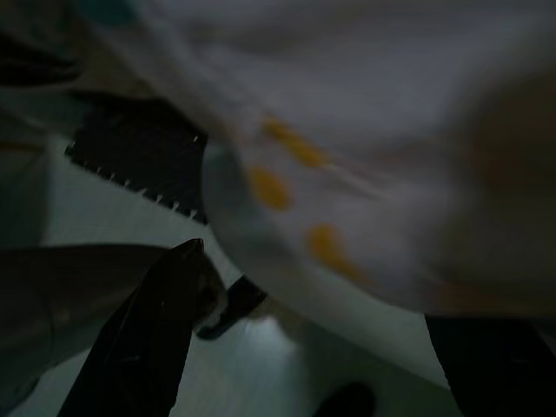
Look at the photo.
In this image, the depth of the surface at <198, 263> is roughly 11.1 cm.
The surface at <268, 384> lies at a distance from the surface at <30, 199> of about 72.6 cm.
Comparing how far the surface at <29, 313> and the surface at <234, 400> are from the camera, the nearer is the surface at <29, 313>.
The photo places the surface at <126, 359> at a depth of 6.9 cm.
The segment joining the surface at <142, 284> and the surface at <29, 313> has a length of 20.0 cm.
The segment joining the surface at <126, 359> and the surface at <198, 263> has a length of 4.4 cm.
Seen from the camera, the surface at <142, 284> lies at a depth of 8.6 cm.
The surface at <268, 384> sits 65.0 cm from the camera.
